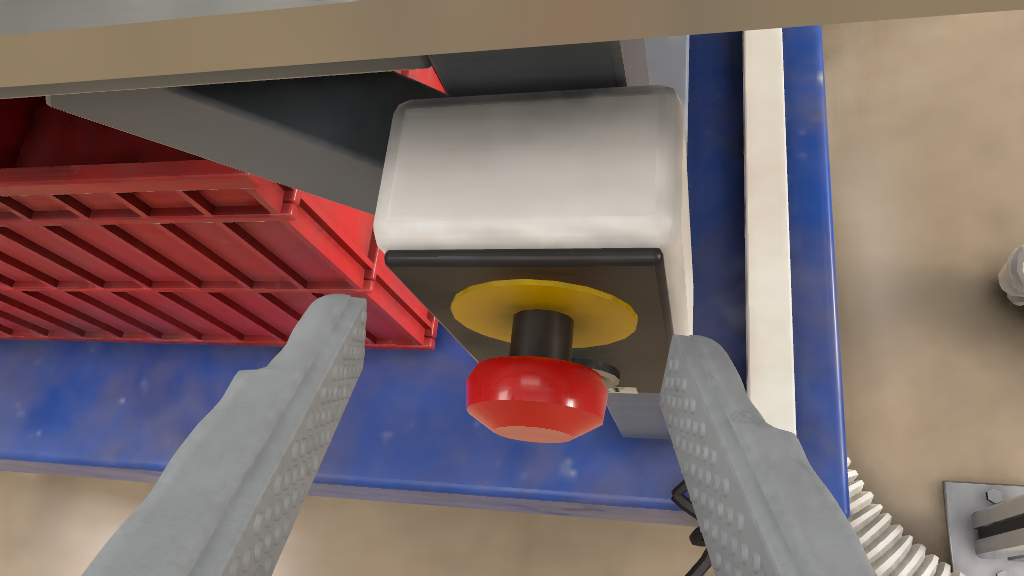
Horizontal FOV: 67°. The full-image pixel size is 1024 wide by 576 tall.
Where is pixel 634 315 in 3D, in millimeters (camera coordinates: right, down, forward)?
(34, 8, 213)

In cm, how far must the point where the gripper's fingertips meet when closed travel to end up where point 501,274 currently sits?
3.5

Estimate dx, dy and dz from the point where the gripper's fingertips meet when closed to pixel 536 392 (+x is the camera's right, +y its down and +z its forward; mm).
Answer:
(5, 13, 28)

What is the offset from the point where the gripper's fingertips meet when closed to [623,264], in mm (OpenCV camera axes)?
(26, -19, 17)

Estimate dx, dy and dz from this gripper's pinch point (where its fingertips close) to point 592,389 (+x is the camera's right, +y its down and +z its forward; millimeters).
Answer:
(20, 13, 34)

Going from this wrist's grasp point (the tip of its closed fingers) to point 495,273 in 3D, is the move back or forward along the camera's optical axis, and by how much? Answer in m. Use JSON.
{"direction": "forward", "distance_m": 0.030}

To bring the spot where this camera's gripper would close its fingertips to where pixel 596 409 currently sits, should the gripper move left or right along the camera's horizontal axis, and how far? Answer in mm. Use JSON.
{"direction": "right", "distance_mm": 21}

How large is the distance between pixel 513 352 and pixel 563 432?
27mm

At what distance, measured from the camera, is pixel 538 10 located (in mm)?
130

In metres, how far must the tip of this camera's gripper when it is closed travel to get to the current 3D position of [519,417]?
0.038

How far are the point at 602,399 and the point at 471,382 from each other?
1.40 inches

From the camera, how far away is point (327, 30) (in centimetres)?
14.0

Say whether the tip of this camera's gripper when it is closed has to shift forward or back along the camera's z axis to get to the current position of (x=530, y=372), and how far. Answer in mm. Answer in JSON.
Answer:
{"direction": "forward", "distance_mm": 30}

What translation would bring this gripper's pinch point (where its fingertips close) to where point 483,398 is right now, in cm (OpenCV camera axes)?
(-0.8, 1.5, 3.4)

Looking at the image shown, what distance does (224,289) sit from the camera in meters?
0.609

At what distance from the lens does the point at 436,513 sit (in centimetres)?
86.7

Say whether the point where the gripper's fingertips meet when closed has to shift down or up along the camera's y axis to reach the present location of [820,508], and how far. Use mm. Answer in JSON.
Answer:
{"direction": "down", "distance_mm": 18}

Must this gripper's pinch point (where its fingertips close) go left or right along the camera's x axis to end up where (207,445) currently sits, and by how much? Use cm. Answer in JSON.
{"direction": "left", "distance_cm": 4.3}

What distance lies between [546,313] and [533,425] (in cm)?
3.2

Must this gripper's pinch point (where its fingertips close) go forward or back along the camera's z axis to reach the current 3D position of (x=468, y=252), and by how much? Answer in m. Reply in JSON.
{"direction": "forward", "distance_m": 0.027}
